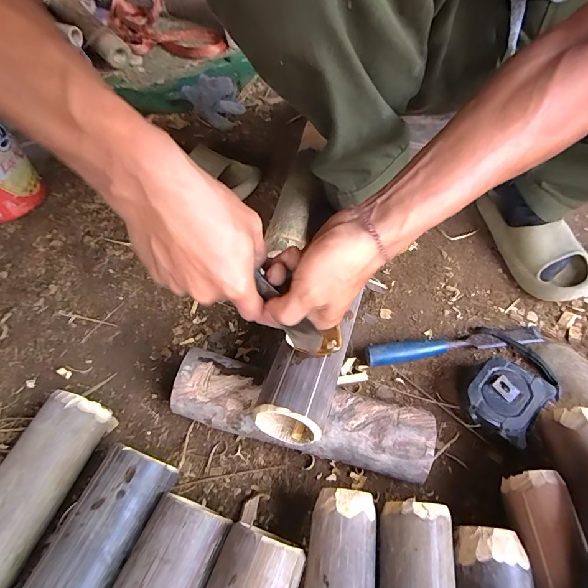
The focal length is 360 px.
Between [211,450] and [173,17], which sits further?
[173,17]

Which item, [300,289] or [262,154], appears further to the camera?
[262,154]

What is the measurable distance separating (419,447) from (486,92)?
0.304 metres

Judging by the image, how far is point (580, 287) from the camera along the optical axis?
0.460m

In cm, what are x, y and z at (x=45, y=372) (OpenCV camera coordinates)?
(-30.4, 9.9, 45.6)

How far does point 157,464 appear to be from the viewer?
32.5 centimetres

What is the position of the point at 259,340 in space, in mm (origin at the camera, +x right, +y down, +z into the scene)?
(-44, 62, 470)

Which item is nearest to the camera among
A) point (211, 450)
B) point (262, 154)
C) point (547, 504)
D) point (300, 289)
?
point (300, 289)

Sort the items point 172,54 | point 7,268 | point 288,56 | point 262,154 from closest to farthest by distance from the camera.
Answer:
point 288,56 < point 7,268 < point 262,154 < point 172,54

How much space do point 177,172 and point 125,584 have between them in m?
0.303

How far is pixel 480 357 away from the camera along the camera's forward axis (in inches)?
17.15

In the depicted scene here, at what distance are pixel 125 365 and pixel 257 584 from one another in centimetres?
29.7

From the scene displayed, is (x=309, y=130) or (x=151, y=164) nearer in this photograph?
(x=151, y=164)

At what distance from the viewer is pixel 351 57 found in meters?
0.214

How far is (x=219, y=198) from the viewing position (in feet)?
0.796

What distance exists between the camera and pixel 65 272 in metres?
0.559

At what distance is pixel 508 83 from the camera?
255mm

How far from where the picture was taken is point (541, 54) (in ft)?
0.829

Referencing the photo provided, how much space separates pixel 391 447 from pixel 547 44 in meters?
0.344

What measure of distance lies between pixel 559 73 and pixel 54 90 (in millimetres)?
305

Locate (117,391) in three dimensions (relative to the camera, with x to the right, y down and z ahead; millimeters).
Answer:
(-207, 117, 434)

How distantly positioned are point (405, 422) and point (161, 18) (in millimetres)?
1333

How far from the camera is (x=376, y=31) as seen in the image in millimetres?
214
